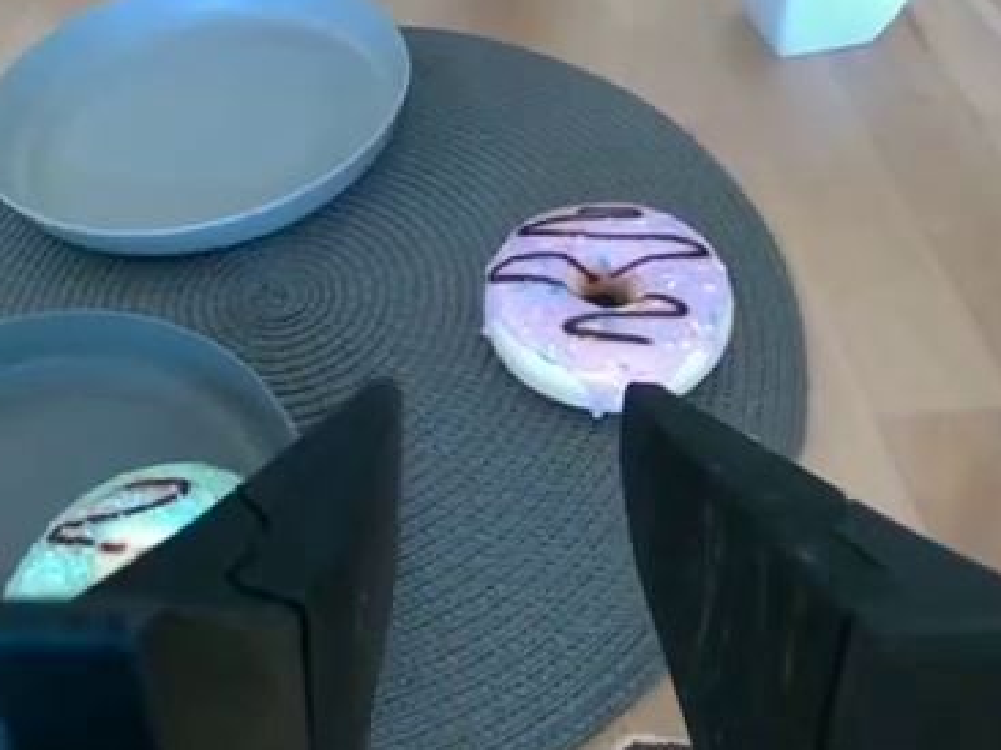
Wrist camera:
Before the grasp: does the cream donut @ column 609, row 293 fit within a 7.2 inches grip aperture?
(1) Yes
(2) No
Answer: (1) Yes
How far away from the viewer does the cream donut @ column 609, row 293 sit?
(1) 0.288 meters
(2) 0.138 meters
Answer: (1) 0.288 meters
